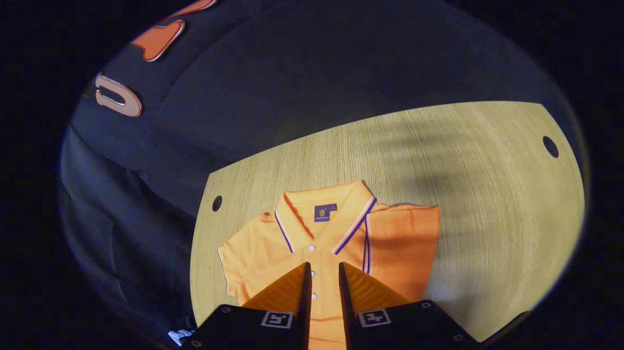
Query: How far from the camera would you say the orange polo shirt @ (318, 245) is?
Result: It's 24.1cm away.
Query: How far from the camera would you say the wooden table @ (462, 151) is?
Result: It's 20.3cm away.
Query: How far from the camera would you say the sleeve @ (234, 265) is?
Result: It's 31.4cm away.
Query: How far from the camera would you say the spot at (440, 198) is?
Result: It's 19.5cm away.
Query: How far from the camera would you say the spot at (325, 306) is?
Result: It's 18.3cm away.
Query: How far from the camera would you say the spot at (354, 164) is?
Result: It's 29.7cm away.
